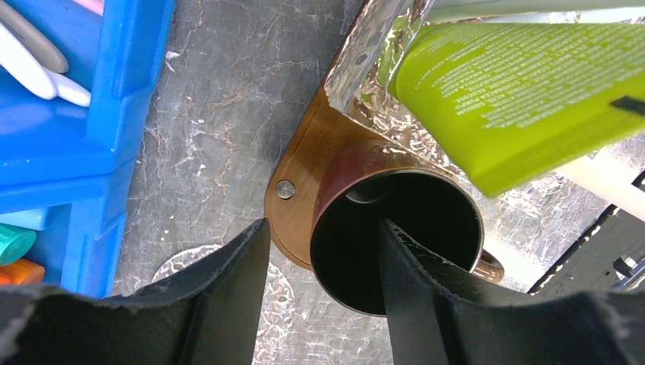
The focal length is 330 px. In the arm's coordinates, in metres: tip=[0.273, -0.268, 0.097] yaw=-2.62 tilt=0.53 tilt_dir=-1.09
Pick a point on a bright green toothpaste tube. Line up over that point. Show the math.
Bright green toothpaste tube: at (522, 93)
Spot straight below the gripper: (321, 179)
Error right in the picture ≈ 0.036 m
Error up in the picture ≈ 0.064 m
Picture right, in the arm's axes = (cos(yaw), sin(yaw)) = (cos(-2.62), sin(-2.62)) = (-0.867, -0.498)
Picture up, in the arm's axes = (-sin(yaw), cos(yaw)) = (0.498, -0.867)
Move = error right × picture right + error up × picture up = 0.036 × (-0.867, -0.498) + 0.064 × (0.498, -0.867) = (0.001, -0.073) m
Target = tip + move = (0.273, -0.268) + (0.001, -0.073) = (0.274, -0.341) m
Length of the move = √(0.001² + (-0.073)²) = 0.073 m
Already lined up (within 0.02 m)? 0.073 ≥ 0.02, so no
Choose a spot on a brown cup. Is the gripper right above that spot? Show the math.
Brown cup: at (383, 192)
Spot straight below the gripper: (321, 179)
Error right in the picture ≈ 0.038 m
Error up in the picture ≈ -0.006 m
Picture right, in the arm's axes = (cos(yaw), sin(yaw)) = (cos(-2.62), sin(-2.62)) = (-0.867, -0.498)
Picture up, in the arm's axes = (-sin(yaw), cos(yaw)) = (0.498, -0.867)
Move = error right × picture right + error up × picture up = 0.038 × (-0.867, -0.498) + (-0.006) × (0.498, -0.867) = (-0.036, -0.014) m
Target = tip + move = (0.273, -0.268) + (-0.036, -0.014) = (0.237, -0.282) m
Length of the move = √((-0.036)² + (-0.014)²) = 0.039 m
Lined up (within 0.02 m)? 0.039 ≥ 0.02, so no
